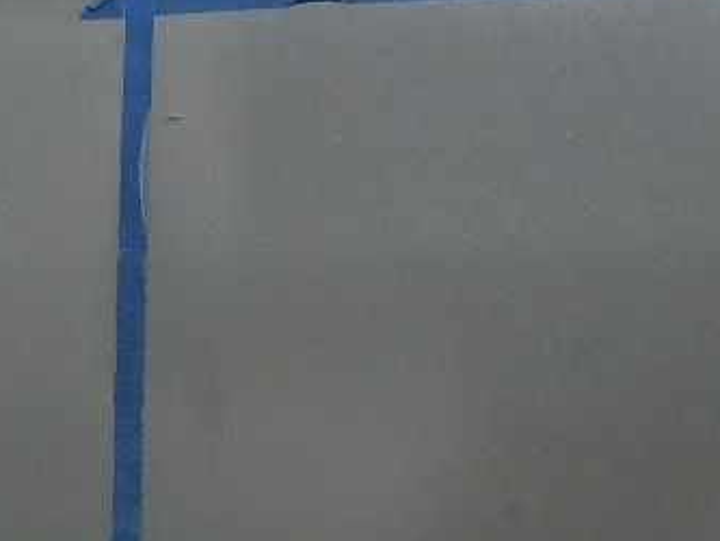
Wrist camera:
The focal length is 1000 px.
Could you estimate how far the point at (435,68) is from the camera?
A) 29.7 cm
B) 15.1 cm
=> A
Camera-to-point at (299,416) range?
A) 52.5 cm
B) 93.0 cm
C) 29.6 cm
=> C
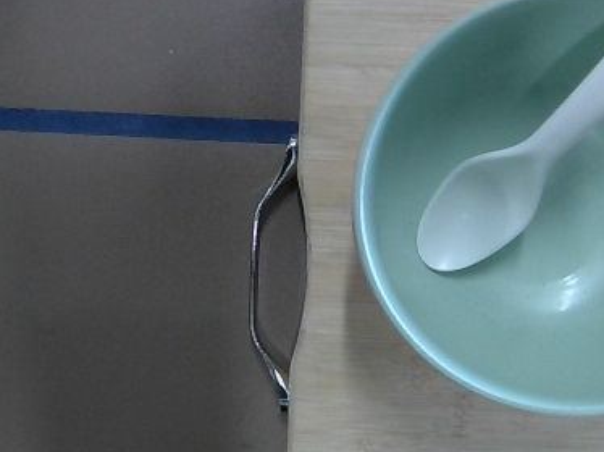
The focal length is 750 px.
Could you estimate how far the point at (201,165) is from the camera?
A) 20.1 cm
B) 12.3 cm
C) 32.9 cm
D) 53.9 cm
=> C
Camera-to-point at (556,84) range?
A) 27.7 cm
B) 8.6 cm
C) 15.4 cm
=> A
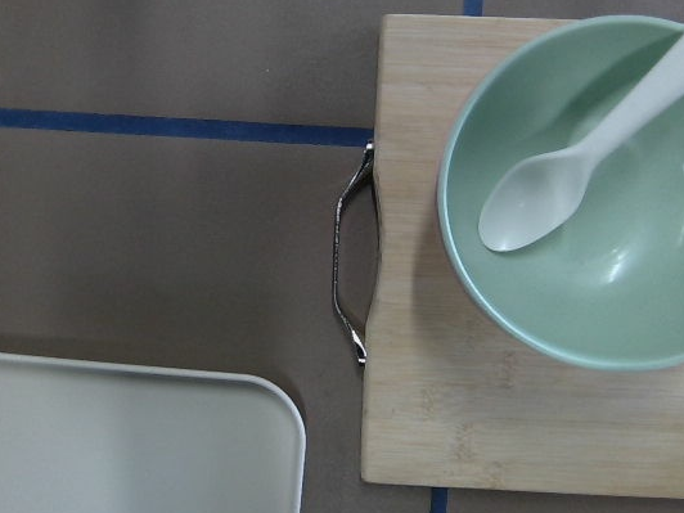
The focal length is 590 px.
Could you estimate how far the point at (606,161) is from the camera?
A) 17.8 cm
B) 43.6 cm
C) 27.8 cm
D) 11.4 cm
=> C
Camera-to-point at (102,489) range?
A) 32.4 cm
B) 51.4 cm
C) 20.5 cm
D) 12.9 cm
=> A
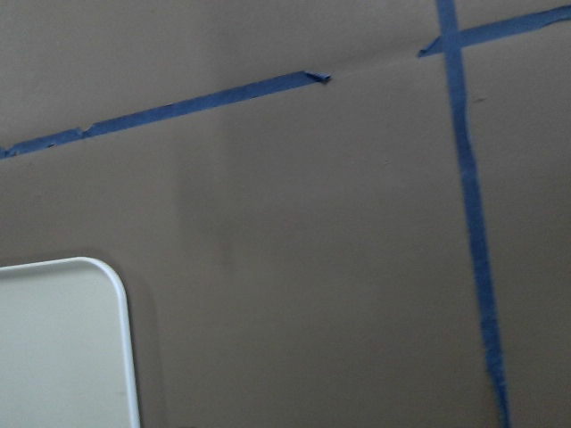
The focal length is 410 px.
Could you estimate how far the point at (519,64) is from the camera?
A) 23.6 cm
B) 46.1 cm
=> A
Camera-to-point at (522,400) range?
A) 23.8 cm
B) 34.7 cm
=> A
